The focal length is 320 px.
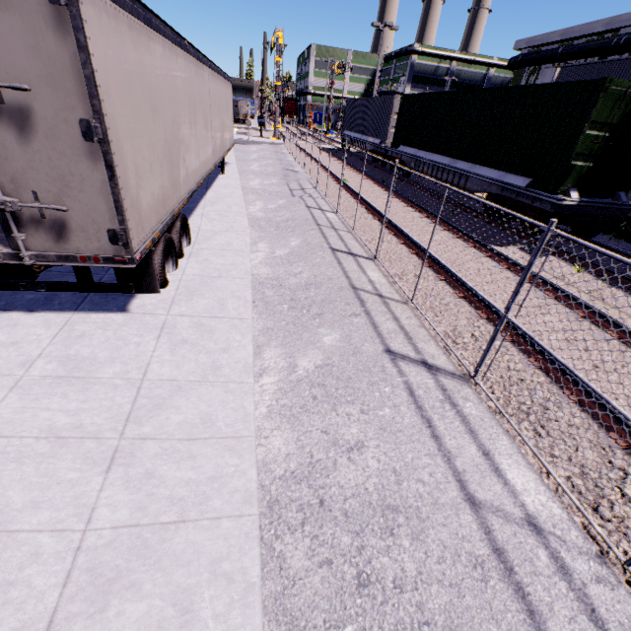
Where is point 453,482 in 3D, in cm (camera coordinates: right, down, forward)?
(133, 162, 306)

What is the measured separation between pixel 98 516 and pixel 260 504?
1291 mm

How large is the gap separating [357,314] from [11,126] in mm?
4820

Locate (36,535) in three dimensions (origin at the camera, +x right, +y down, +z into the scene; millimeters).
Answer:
(-1979, 1566, 2242)

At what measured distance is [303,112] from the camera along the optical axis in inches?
3071

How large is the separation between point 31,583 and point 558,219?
12906 mm

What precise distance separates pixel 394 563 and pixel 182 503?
1.73 meters

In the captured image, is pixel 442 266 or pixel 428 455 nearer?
pixel 428 455

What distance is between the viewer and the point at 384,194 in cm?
1398

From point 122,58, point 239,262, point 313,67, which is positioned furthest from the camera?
point 313,67

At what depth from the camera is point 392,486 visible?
2967mm

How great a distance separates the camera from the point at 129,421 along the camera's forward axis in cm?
310

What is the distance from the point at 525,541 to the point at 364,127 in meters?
26.7

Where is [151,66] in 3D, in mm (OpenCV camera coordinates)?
(-2350, -3563, 4516)

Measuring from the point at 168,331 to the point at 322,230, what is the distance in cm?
613

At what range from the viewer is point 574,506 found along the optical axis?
9.59 feet

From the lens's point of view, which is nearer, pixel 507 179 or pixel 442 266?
pixel 442 266

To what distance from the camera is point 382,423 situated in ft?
11.7

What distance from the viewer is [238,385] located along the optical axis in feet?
12.0

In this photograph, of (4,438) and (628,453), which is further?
(628,453)

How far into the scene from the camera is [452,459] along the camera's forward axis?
3.27 m

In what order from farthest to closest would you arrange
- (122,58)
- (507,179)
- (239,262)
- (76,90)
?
(507,179)
(239,262)
(122,58)
(76,90)

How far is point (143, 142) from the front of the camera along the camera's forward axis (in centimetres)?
426
